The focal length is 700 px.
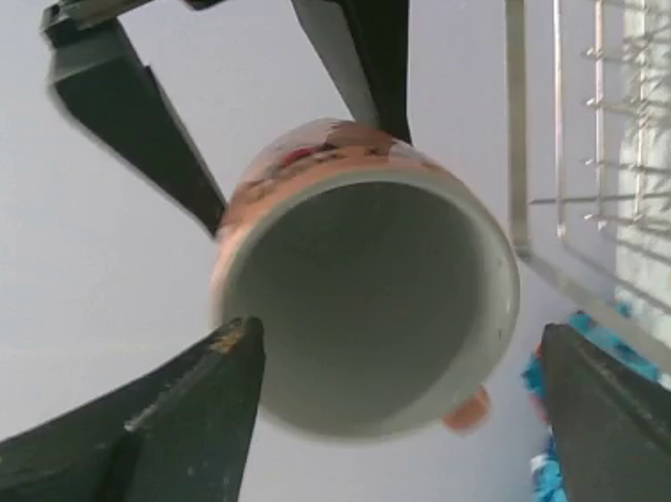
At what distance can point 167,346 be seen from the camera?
2.023 ft

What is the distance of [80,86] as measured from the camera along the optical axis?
0.180 meters

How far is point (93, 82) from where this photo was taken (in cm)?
18.1

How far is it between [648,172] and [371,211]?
358 millimetres

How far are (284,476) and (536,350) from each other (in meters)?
0.263

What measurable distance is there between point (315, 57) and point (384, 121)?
1.260ft

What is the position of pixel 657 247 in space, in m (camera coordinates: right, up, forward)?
(0.239, 0.003, 0.495)

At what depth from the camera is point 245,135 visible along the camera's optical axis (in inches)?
23.31

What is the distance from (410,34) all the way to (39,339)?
40.5 centimetres

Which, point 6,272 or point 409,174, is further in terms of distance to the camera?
point 6,272

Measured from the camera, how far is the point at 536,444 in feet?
2.131

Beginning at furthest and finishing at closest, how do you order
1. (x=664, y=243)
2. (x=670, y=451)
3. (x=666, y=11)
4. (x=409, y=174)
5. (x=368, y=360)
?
(x=664, y=243), (x=666, y=11), (x=368, y=360), (x=409, y=174), (x=670, y=451)

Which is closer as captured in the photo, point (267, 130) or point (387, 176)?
point (387, 176)

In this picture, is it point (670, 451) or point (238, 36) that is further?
point (238, 36)

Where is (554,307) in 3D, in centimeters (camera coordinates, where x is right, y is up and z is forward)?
(20.0, -5.2, 61.8)

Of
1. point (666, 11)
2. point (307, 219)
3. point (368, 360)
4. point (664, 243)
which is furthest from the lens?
point (664, 243)

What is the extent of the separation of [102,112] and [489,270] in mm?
106

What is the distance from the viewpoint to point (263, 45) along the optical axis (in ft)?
1.890

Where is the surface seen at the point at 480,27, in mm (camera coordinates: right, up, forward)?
(121, 186, 568)

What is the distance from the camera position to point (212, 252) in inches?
23.60

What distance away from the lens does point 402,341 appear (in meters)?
0.188

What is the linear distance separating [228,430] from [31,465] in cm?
4.8

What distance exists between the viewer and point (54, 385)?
625mm
